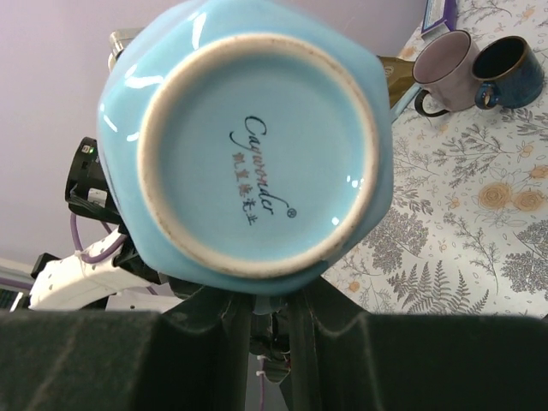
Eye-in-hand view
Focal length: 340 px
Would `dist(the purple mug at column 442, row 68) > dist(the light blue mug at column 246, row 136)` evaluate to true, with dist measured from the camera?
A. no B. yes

B

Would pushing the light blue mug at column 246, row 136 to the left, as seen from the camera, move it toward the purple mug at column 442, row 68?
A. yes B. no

B

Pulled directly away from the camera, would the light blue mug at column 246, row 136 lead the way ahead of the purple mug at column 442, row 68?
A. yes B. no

B

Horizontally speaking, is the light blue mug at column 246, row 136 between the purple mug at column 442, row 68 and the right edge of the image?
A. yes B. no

B

